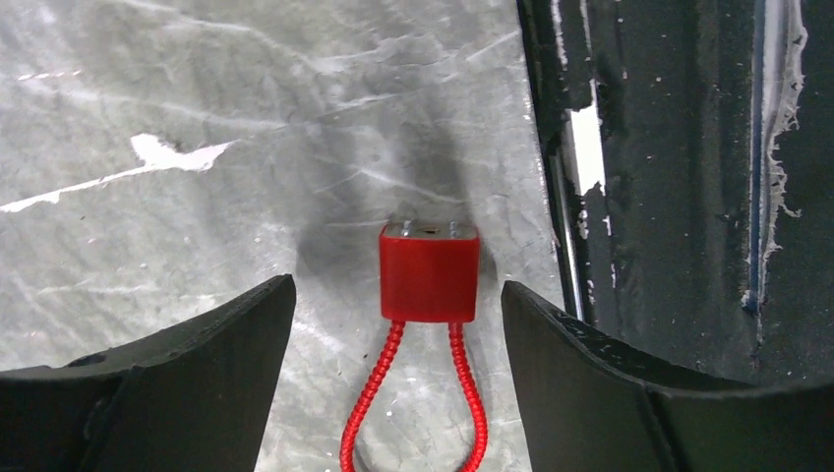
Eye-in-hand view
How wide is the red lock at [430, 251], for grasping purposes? Approximately 3.2 centimeters
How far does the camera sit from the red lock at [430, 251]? Approximately 13.7 centimeters
